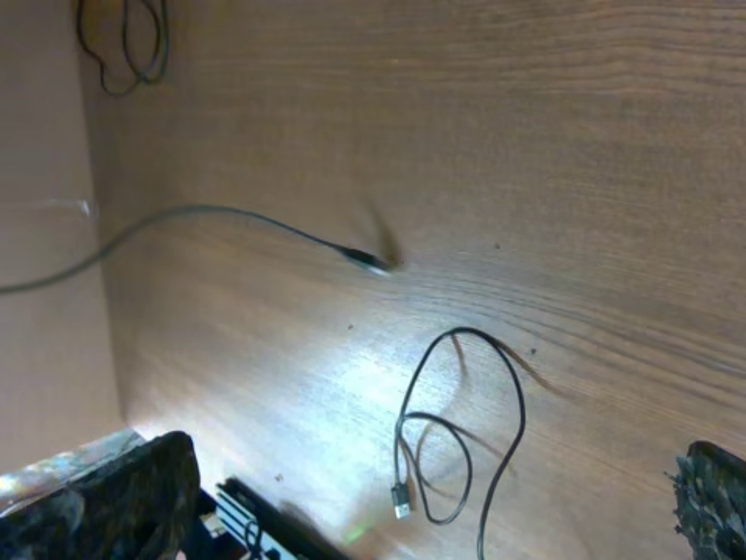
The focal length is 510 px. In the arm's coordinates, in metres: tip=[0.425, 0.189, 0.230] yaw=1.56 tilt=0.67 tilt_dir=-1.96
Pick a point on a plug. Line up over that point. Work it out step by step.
Plug: pixel (401, 492)
Spot straight below the gripper: (696, 276)
Offset right in the image ~ -0.225 m
Offset up in the image ~ -0.228 m
Image right, in the arm's axes = (cos(yaw), sin(yaw)) = (cos(1.56), sin(1.56)) = (0.011, 1.000)
Image up, in the arm's axes = (-sin(yaw), cos(yaw)) = (-1.000, 0.011)
Move = offset right * image right + offset up * image up = -0.225 * (0.011, 1.000) + (-0.228) * (-1.000, 0.011) = (0.226, -0.228) m
Target = tip + move = (0.425, 0.189) + (0.226, -0.228) = (0.651, -0.039) m
Distance to move = sqrt(0.226**2 + (-0.228)**2) = 0.321 m
Lined up to begin with (within 0.02 m)? 0.321 >= 0.02, so no
